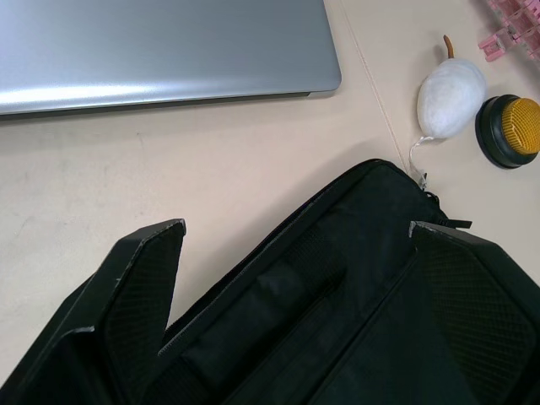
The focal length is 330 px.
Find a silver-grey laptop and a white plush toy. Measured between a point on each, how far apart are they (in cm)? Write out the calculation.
Silver-grey laptop: at (73, 54), depth ≈ 20.7 cm
White plush toy: at (452, 92), depth ≈ 32.4 cm
Difference in the image plane ≈ 30.8 cm
Depth difference = 32.4 − 20.7 = 11.7 cm
Distance = √(difference in the image plane² + depth difference²) = √(30.8² + 11.7²) = 32.9 cm
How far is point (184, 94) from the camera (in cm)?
23.1
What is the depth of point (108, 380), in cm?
6.0
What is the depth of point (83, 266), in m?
0.211
